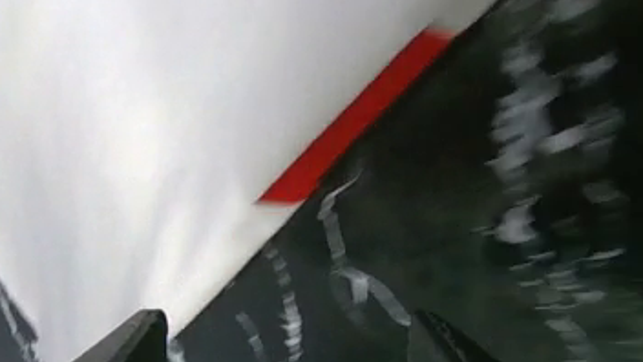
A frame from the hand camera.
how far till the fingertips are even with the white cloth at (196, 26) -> 0.07m
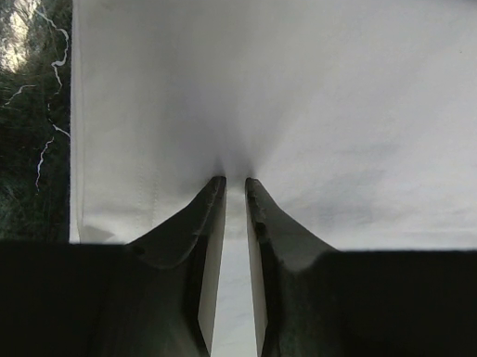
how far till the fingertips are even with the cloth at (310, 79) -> 0.02m
